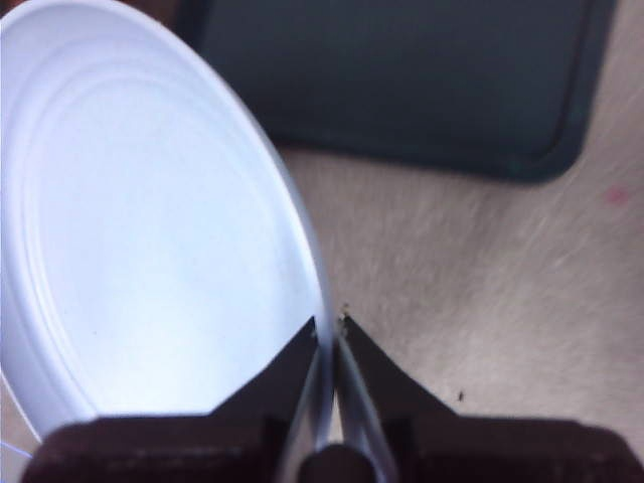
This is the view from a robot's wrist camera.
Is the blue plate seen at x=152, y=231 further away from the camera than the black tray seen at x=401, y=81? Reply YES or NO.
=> NO
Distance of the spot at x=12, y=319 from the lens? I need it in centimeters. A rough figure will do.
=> About 21 cm
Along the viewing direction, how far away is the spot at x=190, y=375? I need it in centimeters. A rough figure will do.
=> About 18 cm
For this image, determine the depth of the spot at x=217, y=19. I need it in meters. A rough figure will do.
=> About 0.32 m
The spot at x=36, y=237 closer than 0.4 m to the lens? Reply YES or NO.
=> YES
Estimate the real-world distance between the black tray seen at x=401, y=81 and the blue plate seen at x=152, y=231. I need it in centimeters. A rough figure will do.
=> About 18 cm
